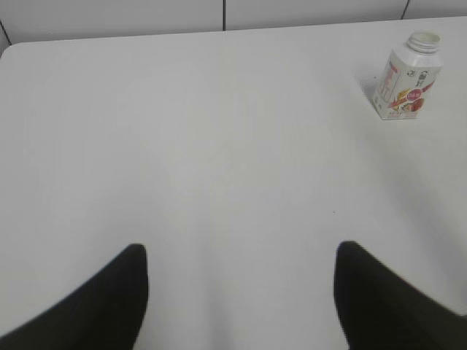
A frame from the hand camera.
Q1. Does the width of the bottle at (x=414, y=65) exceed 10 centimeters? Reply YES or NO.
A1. NO

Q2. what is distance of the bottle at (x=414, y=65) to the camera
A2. 38.5 centimeters

